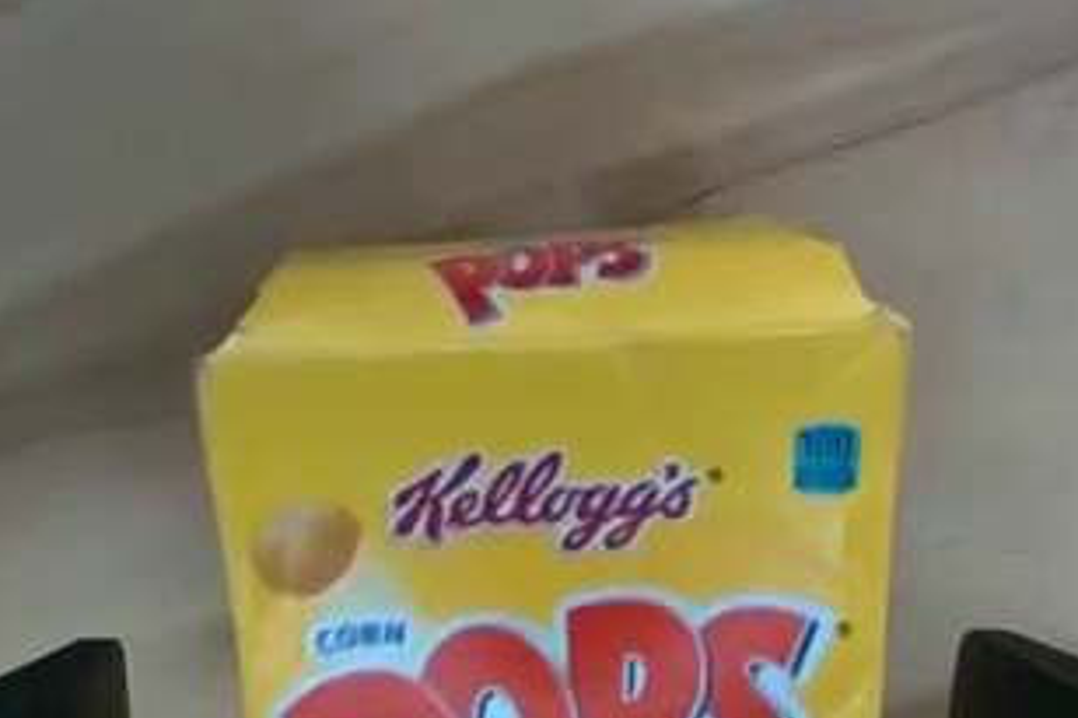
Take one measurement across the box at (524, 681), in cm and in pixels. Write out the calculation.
Real size ~ 7.2 cm
Edges: (243, 681), (883, 681)
Apparent size = 883 - 243 = 640 px
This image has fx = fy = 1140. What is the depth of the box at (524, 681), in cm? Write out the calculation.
Distance from the camera = focal length * real size / apparent size = 1140 * 7.2 / 640 = 12.8 cm
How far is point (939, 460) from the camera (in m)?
0.158
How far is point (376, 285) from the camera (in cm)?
12.5
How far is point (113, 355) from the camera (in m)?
0.161
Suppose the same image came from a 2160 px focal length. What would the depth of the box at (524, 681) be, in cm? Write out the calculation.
Distance from the camera = focal length * real size / apparent size = 2160 * 7.2 / 640 = 24.3 cm
